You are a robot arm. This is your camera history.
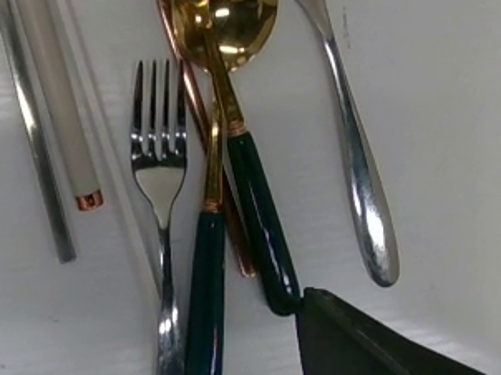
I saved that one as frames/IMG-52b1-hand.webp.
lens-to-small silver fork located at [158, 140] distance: 260 mm.
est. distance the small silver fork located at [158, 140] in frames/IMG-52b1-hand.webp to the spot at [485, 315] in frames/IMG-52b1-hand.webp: 178 mm.
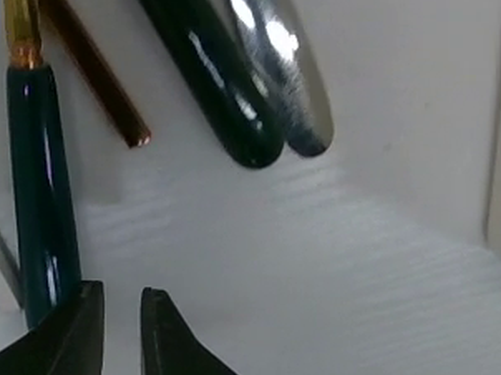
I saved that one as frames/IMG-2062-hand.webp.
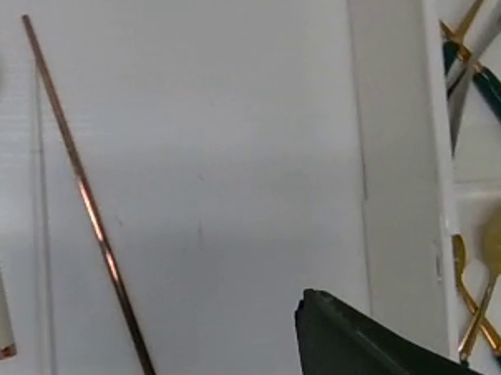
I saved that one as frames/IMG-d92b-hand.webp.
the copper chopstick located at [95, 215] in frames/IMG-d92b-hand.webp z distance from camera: 349 mm.
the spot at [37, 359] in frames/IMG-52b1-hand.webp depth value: 262 mm.
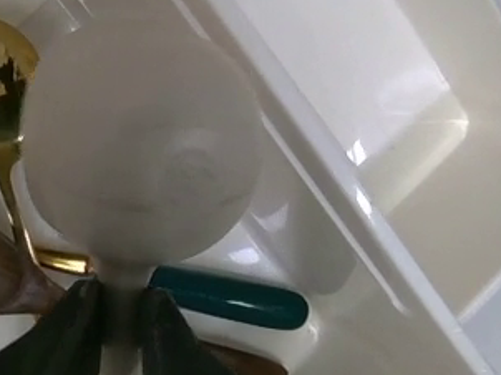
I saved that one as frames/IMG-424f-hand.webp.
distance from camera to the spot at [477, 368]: 179 mm.
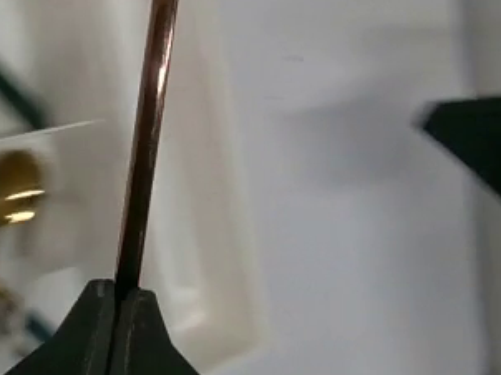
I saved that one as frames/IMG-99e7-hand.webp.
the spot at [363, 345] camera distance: 634 mm.
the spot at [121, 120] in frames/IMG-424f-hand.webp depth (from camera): 108 mm.
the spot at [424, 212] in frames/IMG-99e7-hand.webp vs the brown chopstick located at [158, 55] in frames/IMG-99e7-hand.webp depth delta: 566 mm.
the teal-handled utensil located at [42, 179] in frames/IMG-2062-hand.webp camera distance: 150 mm.
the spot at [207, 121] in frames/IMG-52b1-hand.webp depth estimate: 266 mm.
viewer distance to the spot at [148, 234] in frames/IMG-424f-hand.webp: 115 mm.
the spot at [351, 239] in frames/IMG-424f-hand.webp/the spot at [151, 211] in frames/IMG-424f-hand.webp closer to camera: The spot at [151, 211] in frames/IMG-424f-hand.webp.
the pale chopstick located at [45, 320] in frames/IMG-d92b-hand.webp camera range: 337 mm.
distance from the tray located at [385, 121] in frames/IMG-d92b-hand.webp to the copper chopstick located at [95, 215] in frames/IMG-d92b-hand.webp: 163 mm.
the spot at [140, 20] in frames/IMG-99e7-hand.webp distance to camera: 450 mm.
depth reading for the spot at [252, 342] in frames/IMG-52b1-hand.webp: 290 mm.
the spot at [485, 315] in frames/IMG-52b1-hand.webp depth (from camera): 323 mm.
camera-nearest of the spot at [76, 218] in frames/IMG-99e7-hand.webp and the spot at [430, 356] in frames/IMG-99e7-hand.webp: The spot at [76, 218] in frames/IMG-99e7-hand.webp.
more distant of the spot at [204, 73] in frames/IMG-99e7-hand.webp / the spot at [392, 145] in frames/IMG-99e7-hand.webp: The spot at [392, 145] in frames/IMG-99e7-hand.webp.
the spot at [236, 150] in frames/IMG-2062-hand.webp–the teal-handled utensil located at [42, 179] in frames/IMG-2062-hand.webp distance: 49 mm.
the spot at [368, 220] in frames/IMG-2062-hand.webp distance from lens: 197 mm.
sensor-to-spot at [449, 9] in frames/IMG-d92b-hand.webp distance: 420 mm.
